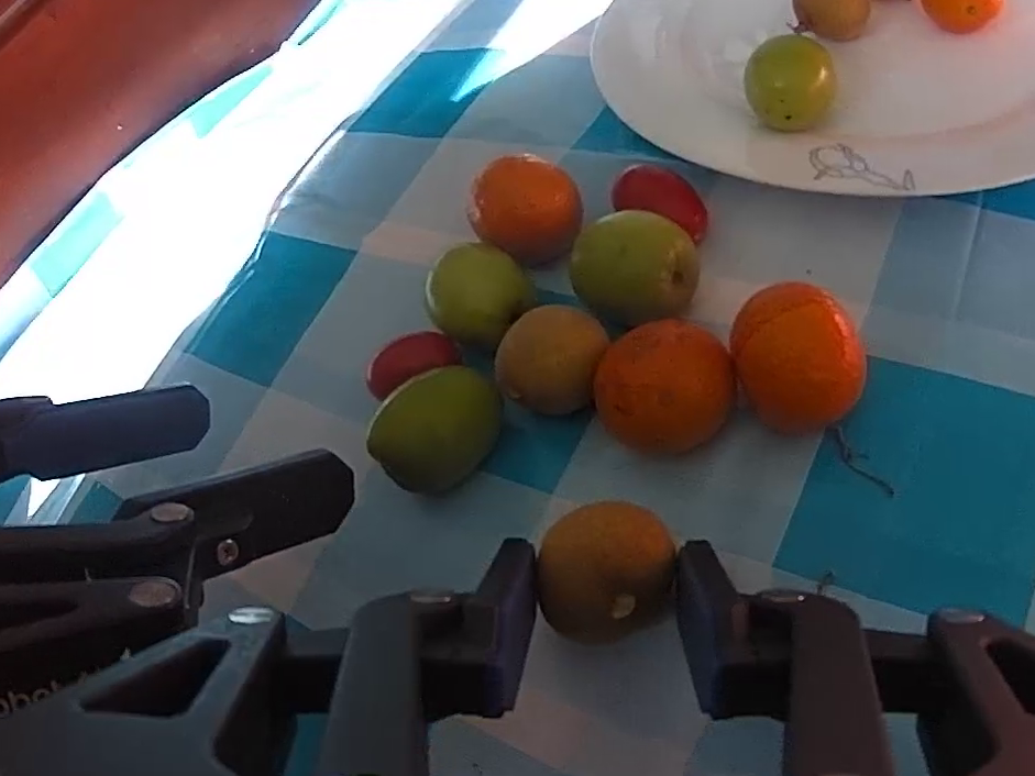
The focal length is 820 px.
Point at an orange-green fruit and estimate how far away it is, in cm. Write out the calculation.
Location: (603, 553)
Edges: (606, 501), (606, 641)
Apparent span = 641 - 501 = 140 px
Physical span ≈ 2.4 cm
Distance from the camera = focal length * physical span / apparent span = 820 * 2.4 / 140 = 14.1 cm
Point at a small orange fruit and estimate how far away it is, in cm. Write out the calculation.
Location: (664, 385)
Edges: (594, 386), (735, 386)
Apparent span = 735 - 594 = 141 px
Physical span ≈ 3.1 cm
Distance from the camera = focal length * physical span / apparent span = 820 * 3.1 / 141 = 18.0 cm
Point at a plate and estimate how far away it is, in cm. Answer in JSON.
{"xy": [933, 112], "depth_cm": 22.4}
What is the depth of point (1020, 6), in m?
0.243
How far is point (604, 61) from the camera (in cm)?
26.9
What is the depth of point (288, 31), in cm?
42.3
